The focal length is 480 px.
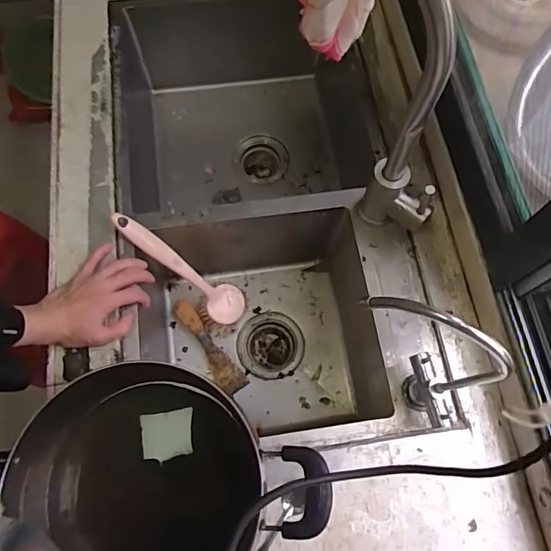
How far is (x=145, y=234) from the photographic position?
659 mm

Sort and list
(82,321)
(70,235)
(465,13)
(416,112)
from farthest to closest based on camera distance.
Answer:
(465,13) → (70,235) → (82,321) → (416,112)

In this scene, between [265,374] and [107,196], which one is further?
[265,374]

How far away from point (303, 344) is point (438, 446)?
281mm

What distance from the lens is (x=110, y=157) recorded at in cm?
70.0

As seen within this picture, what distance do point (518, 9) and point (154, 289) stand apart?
71.6 centimetres

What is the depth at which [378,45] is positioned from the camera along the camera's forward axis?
0.76 meters

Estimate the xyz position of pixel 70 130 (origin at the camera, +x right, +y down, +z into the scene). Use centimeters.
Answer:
(-30.7, -21.7, 72.1)

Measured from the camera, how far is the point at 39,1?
5.071ft

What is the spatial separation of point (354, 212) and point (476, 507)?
0.40m

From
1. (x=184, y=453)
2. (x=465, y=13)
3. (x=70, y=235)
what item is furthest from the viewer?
(x=184, y=453)

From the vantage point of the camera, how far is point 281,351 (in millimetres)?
836

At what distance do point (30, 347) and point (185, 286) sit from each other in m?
0.30

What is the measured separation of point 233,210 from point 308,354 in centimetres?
27.2

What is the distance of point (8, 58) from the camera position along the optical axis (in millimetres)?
1693

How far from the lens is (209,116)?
0.97 metres

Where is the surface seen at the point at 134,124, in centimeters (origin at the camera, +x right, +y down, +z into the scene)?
(-27.9, -29.9, 95.6)

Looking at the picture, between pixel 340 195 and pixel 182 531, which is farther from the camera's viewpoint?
pixel 340 195

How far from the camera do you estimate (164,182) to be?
0.89 meters

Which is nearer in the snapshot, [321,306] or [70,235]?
[70,235]

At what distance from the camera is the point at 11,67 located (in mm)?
1713

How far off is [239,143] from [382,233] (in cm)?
39.5

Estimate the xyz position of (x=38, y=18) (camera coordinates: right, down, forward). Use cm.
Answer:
(-77.9, -84.4, 158.4)
